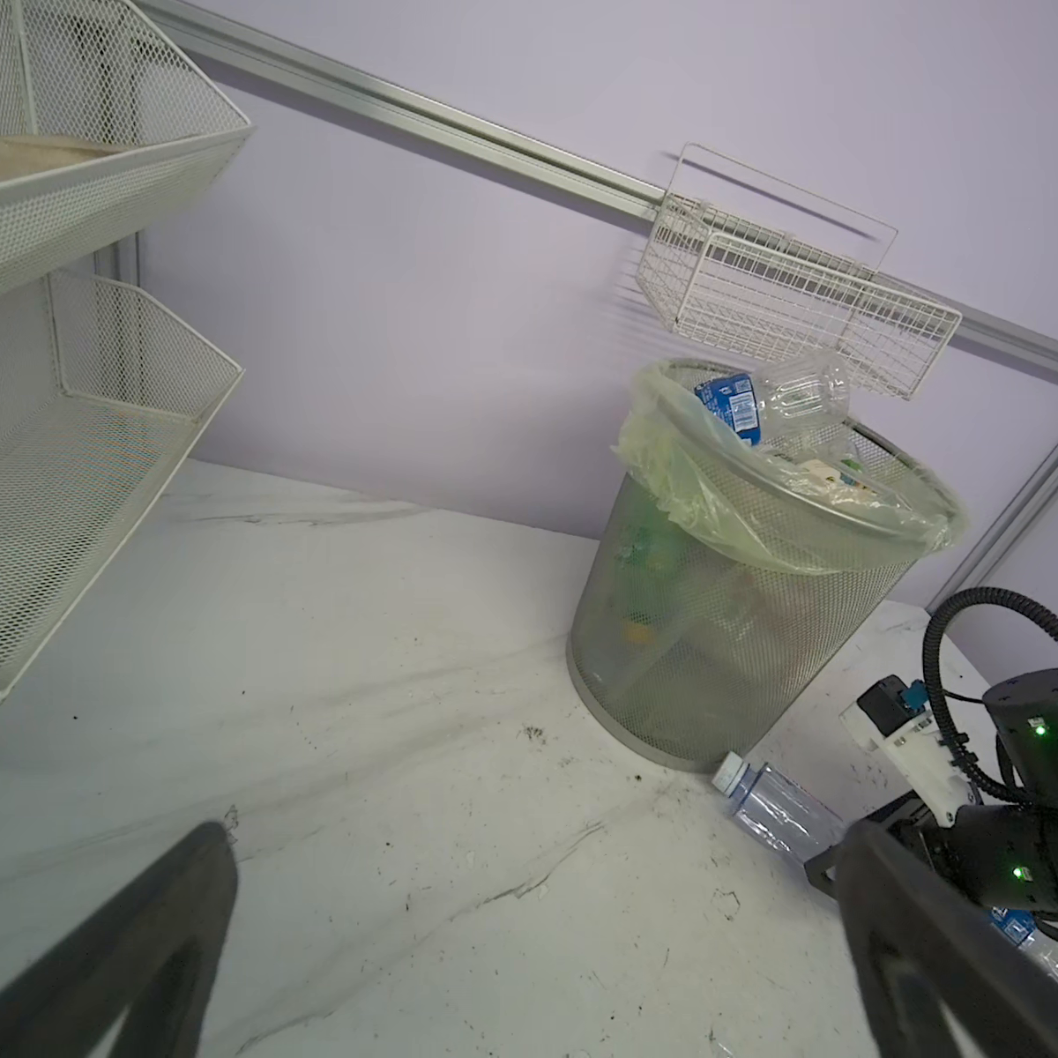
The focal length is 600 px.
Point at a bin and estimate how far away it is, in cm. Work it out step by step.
Position in the image: (711, 622)
Opposite edges: (618, 452), (829, 659)
Apparent span = sqrt((829 - 618)^2 + (659 - 452)^2) = 296 px
Real span: about 22.8 cm
Distance from the camera = focal length * real span / apparent span = 600 * 22.8 / 296 = 46.2 cm
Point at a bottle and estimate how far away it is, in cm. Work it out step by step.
Position in the image: (794, 824)
Opposite edges: (754, 835), (794, 783)
Apparent span = sqrt((794 - 754)^2 + (835 - 783)^2) = 66 px
Real span: about 5.6 cm
Distance from the camera = focal length * real span / apparent span = 600 * 5.6 / 66 = 50.9 cm
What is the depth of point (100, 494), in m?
0.416
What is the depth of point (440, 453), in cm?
74.9
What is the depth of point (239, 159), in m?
0.562
